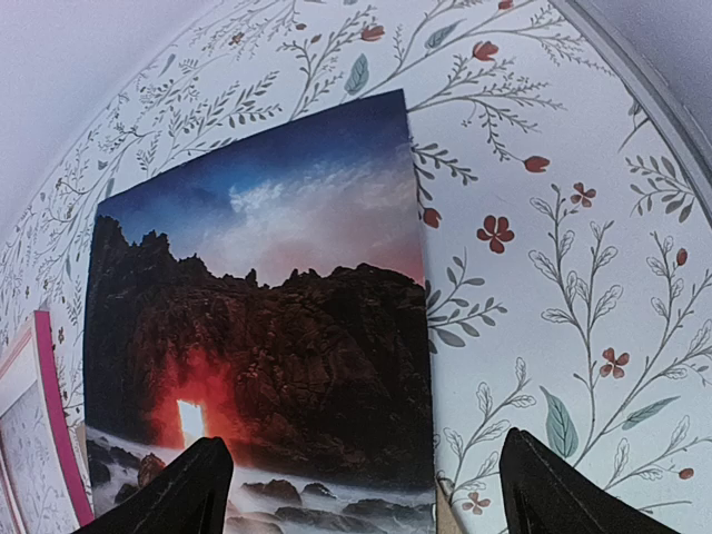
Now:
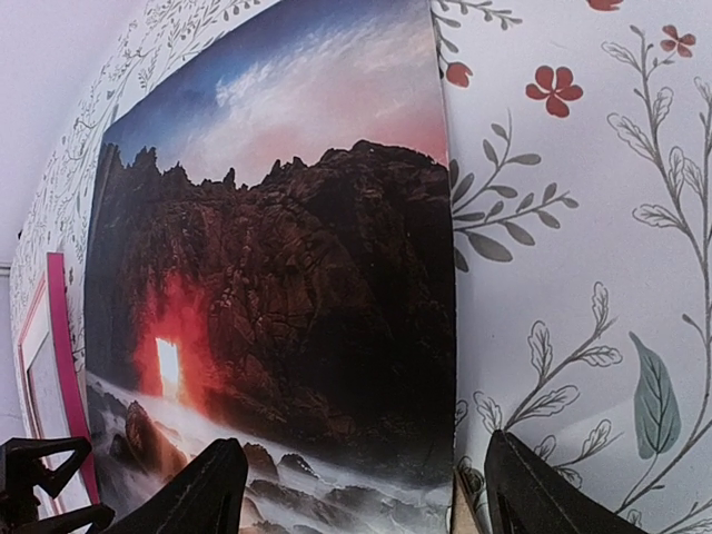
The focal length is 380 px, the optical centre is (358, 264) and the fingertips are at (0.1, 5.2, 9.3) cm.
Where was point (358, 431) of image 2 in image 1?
[367, 460]
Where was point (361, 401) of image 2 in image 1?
[368, 439]
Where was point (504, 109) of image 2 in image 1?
[462, 246]
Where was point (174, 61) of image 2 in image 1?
[178, 153]
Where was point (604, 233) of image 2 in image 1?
[523, 327]
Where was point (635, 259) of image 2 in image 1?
[542, 342]
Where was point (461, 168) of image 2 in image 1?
[432, 286]
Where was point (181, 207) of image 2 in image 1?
[203, 294]
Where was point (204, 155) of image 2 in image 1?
[223, 253]
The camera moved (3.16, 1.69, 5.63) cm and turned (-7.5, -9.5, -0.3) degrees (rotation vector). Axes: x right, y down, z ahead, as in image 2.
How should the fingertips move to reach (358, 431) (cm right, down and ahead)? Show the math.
In image 1: (367, 460)
Lens distortion: significant, but it mostly cancels in the depth
Corrected for the turn = (367, 460) rotated by (7.5, 9.5, 0.3) degrees = (428, 404)
Shift in x = 428 - 358 = 70 px
Pixels from centre = 428 - 358 = 70 px
Depth = (focal length * move right - pixels from centre * move ahead) / shift = (380 * 3.16 - 70 * 5.63) / 70 = (1200.8 - 394.1) / 70 = 806.7 / 70 = 11.5 cm
Right of the camera ≈ 0.0 cm
Down from the camera ≈ 5.4 cm
From the fingertips = (right, down, depth) - fingertips = (0.0, 5.4, 11.5) - (0.1, 5.2, 9.3) = (-0.1, 0.2, 2.2) cm
Between the fingers? no
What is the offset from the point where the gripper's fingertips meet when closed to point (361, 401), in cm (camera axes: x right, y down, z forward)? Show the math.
In image 1: (368, 439)
Lens distortion: small
Corrected for the turn = (368, 439) rotated by (7.5, 9.5, 0.3) degrees = (429, 384)
Shift in x = 429 - 361 = 68 px
Pixels from centre = 429 - 358 = 71 px
Depth = (focal length * move right - pixels from centre * move ahead) / shift = (380 * 3.16 - 71 * 5.63) / 68 = (1200.8 - 399.73) / 68 = 801.07 / 68 = 11.8 cm
Right of the camera = (x - centre x) * depth / focal length = (361 - 358) * 11.8 / 380 = 0.1 cm
Down from the camera = (y - centre y) * depth / focal length = (401 - 264) * 11.8 / 380 = 4.3 cm
From the fingertips = (right, down, depth) - fingertips = (0.1, 4.3, 11.8) - (0.1, 5.2, 9.3) = (0.0, -0.9, 2.5) cm
Between the fingers? no
